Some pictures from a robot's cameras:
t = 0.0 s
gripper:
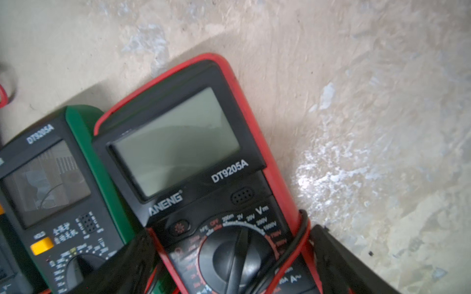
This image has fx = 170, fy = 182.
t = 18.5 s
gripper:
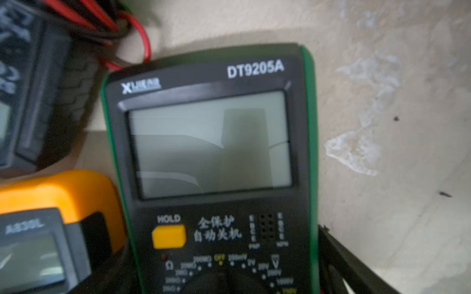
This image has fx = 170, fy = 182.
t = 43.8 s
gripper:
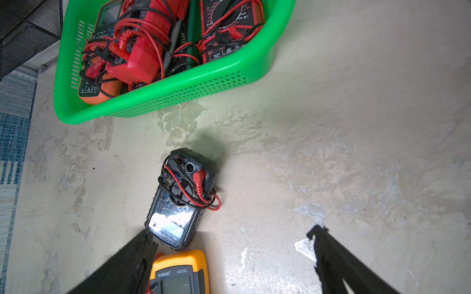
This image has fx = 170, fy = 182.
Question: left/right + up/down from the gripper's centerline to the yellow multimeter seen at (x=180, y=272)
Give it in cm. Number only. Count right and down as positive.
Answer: -6.6, 13.7

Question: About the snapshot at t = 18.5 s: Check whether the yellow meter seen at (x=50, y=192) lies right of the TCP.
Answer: no

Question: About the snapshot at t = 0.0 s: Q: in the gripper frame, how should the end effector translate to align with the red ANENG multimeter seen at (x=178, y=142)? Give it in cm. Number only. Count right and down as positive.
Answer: -3.0, -4.9

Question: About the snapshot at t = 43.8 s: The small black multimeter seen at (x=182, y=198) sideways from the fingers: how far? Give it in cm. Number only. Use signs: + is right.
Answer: -6.7

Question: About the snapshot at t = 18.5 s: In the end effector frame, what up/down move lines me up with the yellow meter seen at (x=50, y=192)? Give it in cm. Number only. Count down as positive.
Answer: -4.1

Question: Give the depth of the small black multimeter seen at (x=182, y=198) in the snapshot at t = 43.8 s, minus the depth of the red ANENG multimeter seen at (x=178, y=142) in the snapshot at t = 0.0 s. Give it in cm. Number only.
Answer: 12.6

